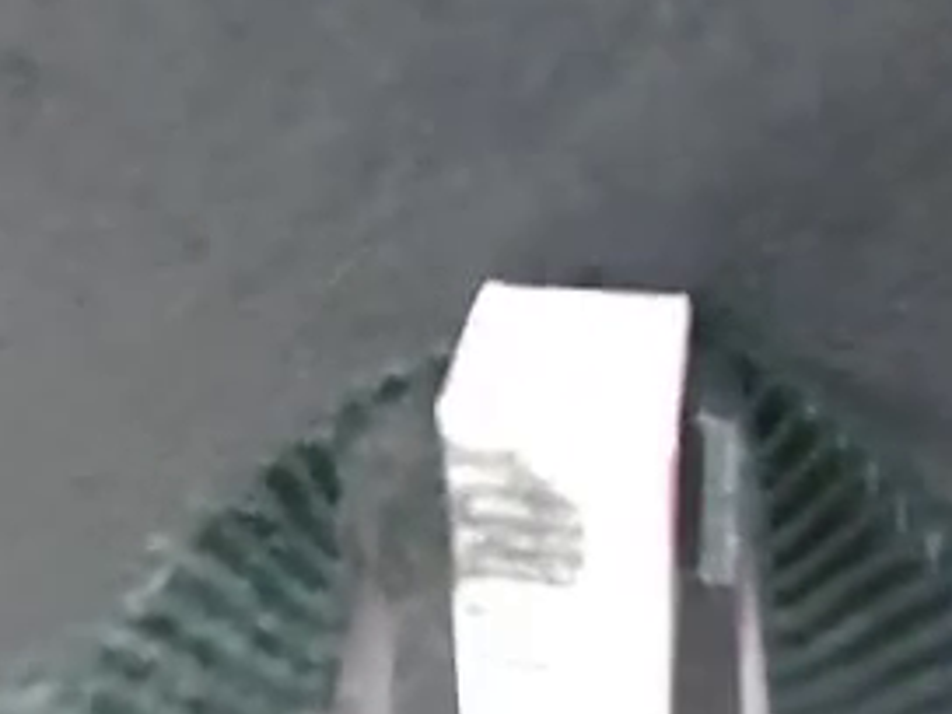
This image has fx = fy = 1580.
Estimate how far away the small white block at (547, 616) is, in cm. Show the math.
Physical size ≈ 1.8 cm
Opposite edges: (454, 612), (674, 622)
Apparent size = √((674 − 454)² + (622 − 612)²) = 220 px
Depth = focal length × physical size ÷ apparent size = 1580 × 1.8 ÷ 220 = 12.9 cm
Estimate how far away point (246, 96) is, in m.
0.12
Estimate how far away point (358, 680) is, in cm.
10.0
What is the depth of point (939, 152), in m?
0.11
